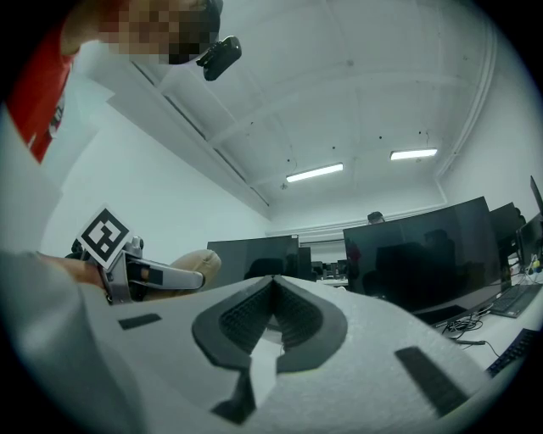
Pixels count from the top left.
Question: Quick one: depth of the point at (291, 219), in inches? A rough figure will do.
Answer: I'd say 155 in.

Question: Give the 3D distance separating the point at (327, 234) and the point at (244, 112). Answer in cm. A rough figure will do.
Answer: Straight line: 343 cm.

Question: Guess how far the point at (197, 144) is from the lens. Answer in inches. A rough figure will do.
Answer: That's 91 in.

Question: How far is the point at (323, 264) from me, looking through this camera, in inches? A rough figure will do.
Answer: About 129 in.

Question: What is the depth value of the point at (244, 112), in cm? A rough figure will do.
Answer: 199 cm, roughly.

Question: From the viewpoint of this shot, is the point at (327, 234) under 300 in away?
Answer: yes

